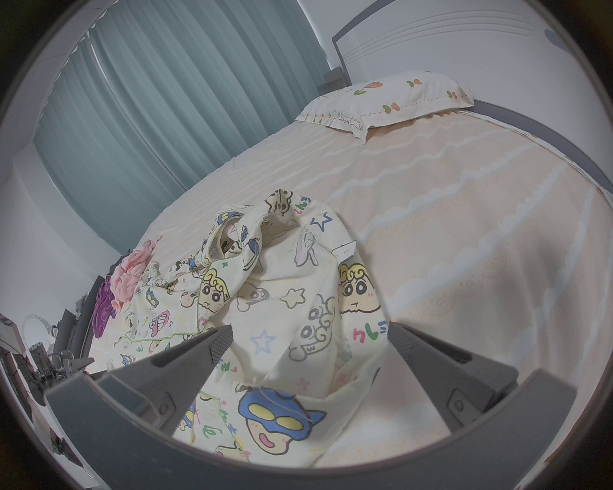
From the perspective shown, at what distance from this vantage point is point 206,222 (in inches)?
14.92

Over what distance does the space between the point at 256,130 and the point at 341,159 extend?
4.252 feet

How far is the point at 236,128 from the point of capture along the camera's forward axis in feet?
3.695

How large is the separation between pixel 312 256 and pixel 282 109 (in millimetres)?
1516

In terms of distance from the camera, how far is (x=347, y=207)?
0.632 ft

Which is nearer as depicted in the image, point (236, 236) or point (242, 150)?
point (236, 236)

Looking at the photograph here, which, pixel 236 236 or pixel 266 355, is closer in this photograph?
pixel 266 355

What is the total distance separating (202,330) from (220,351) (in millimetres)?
103

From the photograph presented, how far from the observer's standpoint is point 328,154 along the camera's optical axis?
32.2 cm

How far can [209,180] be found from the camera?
0.842 m

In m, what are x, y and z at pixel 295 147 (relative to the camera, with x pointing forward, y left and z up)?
(0.467, 0.034, 0.303)

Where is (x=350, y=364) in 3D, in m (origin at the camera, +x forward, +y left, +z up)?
(0.091, -0.029, -0.077)

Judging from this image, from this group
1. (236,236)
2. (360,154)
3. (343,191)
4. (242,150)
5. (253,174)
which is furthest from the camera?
(242,150)

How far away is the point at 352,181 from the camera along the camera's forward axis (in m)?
0.223

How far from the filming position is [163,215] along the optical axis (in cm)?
99.1

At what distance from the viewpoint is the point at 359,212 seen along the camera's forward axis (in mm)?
179

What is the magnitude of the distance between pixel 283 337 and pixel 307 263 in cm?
6.4

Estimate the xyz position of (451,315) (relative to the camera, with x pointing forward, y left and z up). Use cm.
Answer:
(8.4, -9.8, -4.7)

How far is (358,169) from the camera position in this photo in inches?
9.28

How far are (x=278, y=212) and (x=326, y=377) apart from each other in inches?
6.04

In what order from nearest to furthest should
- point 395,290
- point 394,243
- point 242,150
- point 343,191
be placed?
point 395,290 → point 394,243 → point 343,191 → point 242,150
